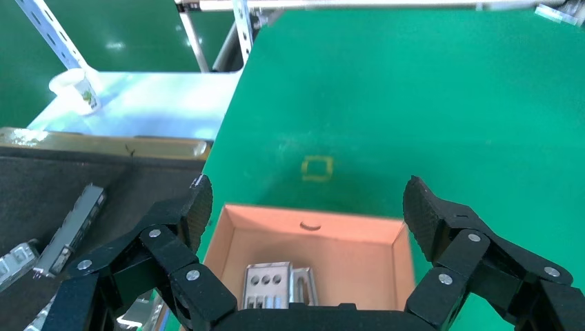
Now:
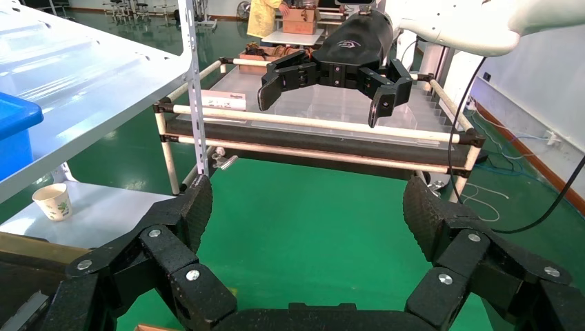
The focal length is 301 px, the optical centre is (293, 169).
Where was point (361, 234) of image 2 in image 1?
[476, 81]
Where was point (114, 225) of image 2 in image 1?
[150, 113]
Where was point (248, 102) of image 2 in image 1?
out of view
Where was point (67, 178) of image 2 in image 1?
[83, 67]
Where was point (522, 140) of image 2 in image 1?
out of view
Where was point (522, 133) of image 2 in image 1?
out of view
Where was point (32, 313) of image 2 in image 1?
[91, 207]
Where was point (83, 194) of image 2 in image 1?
[106, 84]
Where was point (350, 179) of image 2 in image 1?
[441, 20]
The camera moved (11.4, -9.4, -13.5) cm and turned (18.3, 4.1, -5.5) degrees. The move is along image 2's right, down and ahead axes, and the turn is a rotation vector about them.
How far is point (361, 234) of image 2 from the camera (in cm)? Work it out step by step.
In image 1: (476, 81)
Lens distortion: small
Corrected for the turn = (476, 81) rotated by (-18.3, -4.1, 5.5) degrees = (445, 196)
Disparity in x = 445 − 361 = 84 px
Pixels from centre = 445 − 293 = 152 px
Depth = (focal length × move right − pixels from centre × move ahead) ÷ disparity = (301 × 11.4 − 152 × (-13.5)) ÷ 84 = (3431.4 − (-2052)) ÷ 84 = 5483.4 ÷ 84 = 65.3 cm
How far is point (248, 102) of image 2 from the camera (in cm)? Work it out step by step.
In image 1: out of view, so can't triangulate
Estimated depth ≈ 117.1 cm
